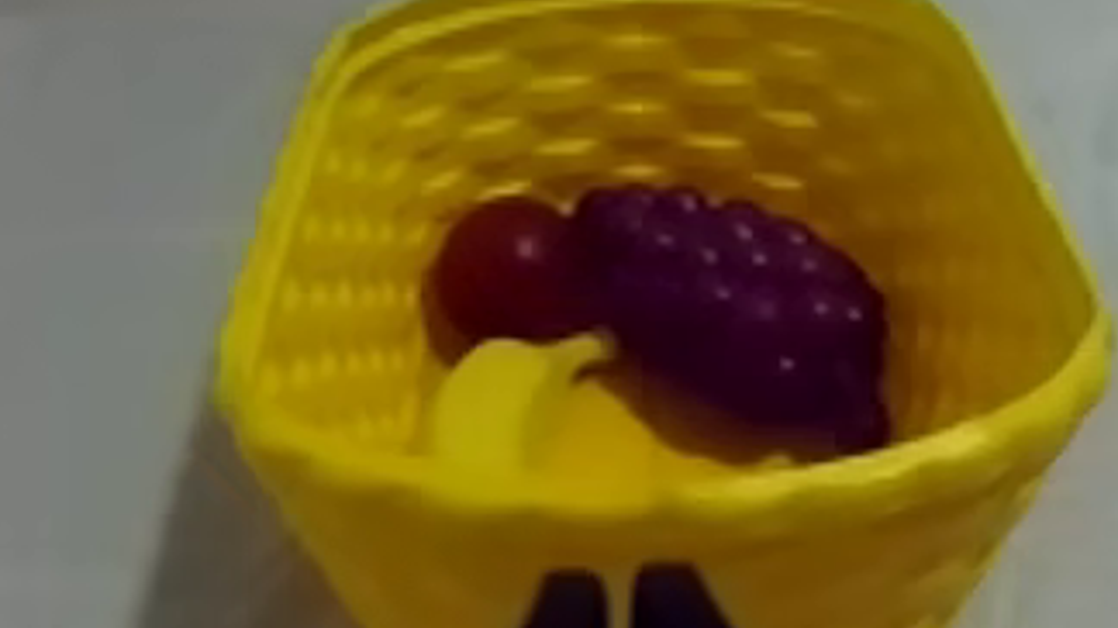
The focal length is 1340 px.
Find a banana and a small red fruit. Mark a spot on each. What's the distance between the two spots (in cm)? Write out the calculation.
Banana: at (526, 398), depth ~ 36.8 cm
Small red fruit: at (502, 263), depth ~ 40.3 cm
Gap across the image ~ 3.9 cm
Depth gap = 40.3 - 36.8 = 3.5 cm
Distance = sqrt(gap across the image**2 + depth gap**2) = sqrt(3.9**2 + 3.5**2) = 5.2 cm
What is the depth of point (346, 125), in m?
0.377
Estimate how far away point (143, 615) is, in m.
0.350
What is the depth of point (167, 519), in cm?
38.0
